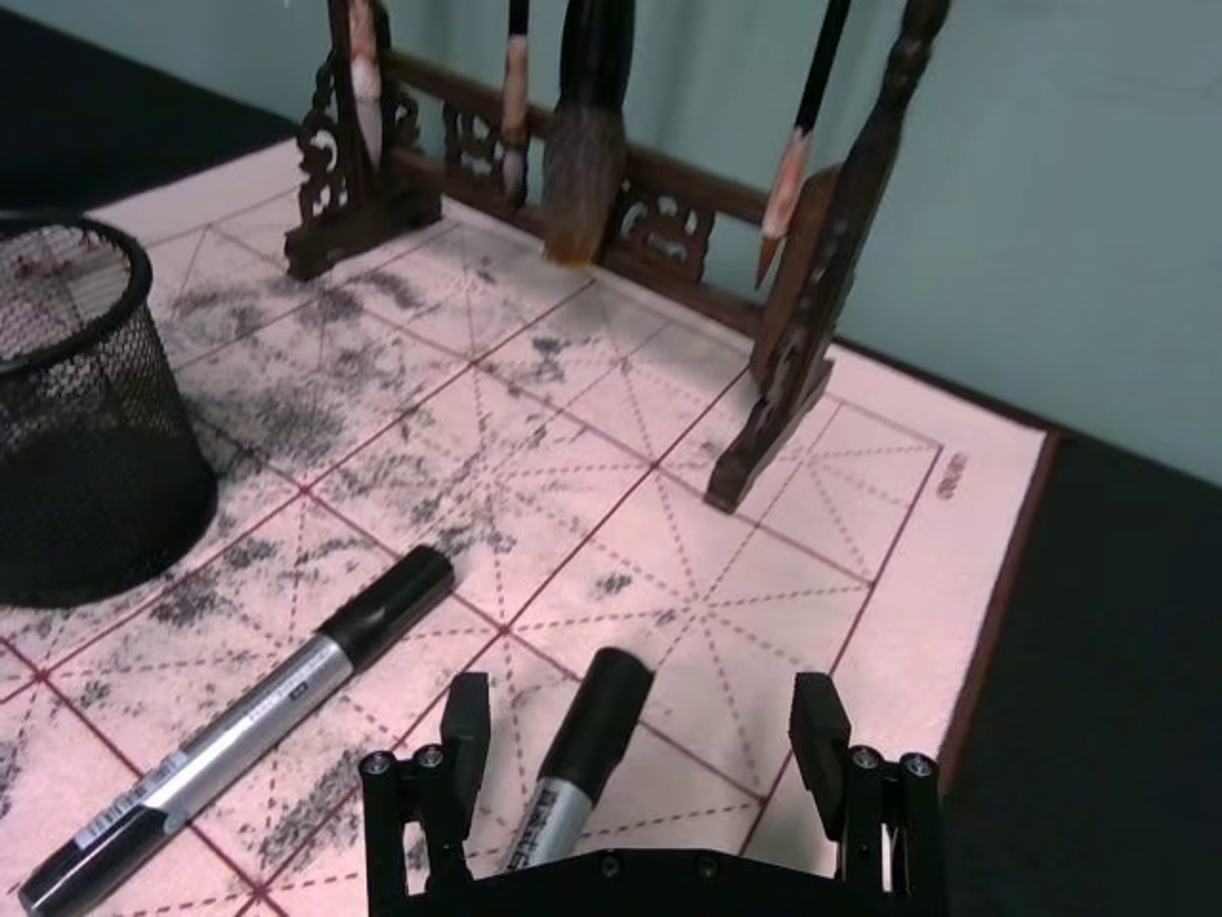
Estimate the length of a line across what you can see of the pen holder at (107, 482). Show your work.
Physical size ≈ 12.1 cm
Edge pixels: (107, 226), (107, 597)
Size in the image = 597 − 226 = 371 px
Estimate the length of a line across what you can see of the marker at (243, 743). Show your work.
Physical size ≈ 1.6 cm
Edge pixels: (221, 717), (257, 759)
Size in the image = √((257 − 221)² + (759 − 717)²) = 55 px
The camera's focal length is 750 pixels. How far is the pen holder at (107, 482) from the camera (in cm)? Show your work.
Distance = focal length × physical size ÷ size in the image = 750 × 12.1 ÷ 371 = 24.5 cm
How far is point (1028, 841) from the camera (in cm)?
22.2
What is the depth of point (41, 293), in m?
0.232
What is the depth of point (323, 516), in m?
0.284
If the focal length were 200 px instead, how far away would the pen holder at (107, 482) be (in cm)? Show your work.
Distance = focal length × physical size ÷ size in the image = 200 × 12.1 ÷ 371 = 6.5 cm
